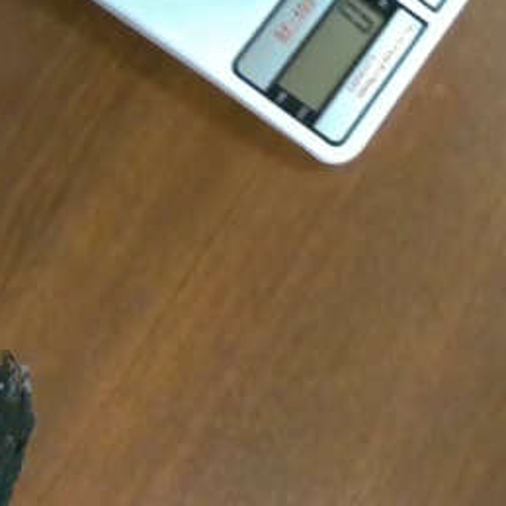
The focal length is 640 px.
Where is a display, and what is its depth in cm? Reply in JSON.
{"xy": [348, 28], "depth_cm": 26.6}
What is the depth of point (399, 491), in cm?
25.6
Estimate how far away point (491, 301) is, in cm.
27.0
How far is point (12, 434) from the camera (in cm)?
9.2
